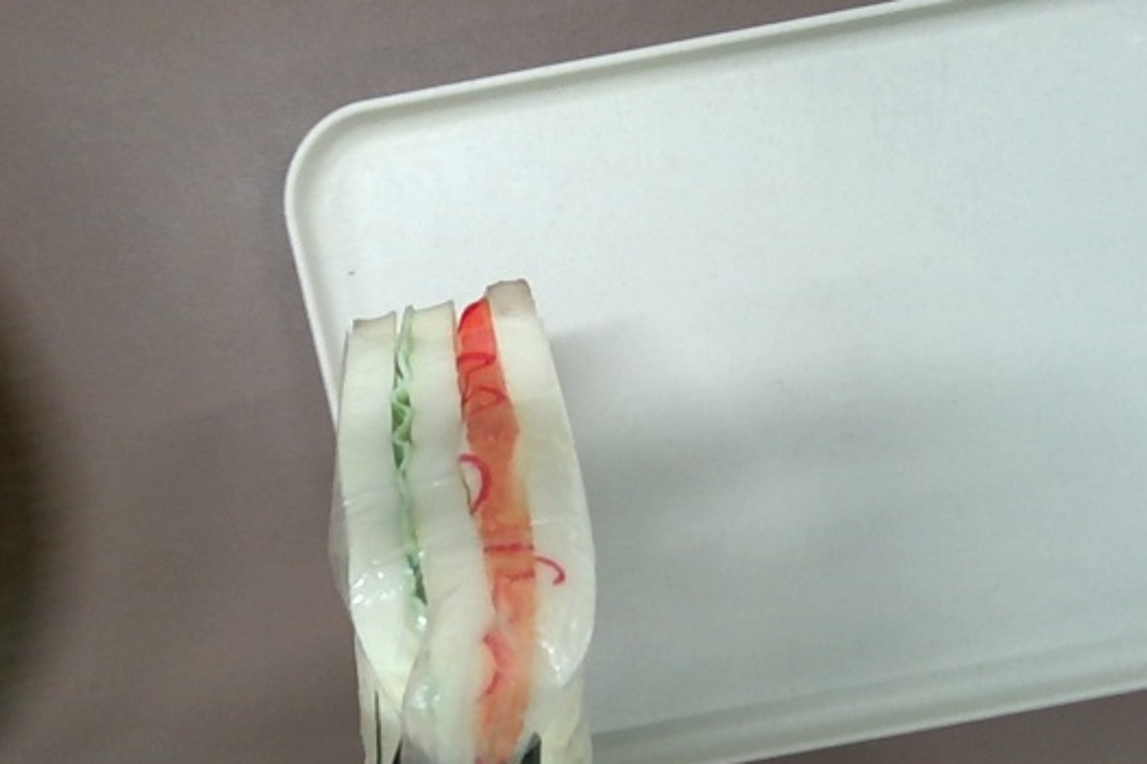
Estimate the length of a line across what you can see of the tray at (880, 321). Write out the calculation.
Physical size ≈ 27.0 cm
Opposite edges: (745, 34), (872, 737)
Size in pixels = sqrt((872 - 745)^2 + (737 - 34)^2) = 714 px
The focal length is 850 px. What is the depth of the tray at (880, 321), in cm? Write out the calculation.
Depth = focal length * physical size / size in pixels = 850 * 27.0 / 714 = 32.1 cm
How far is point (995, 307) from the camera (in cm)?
31.1
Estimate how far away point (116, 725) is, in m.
0.339
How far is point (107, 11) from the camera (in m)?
0.279
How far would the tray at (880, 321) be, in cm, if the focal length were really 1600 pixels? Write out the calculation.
Depth = focal length * physical size / size in pixels = 1600 * 27.0 / 714 = 60.5 cm
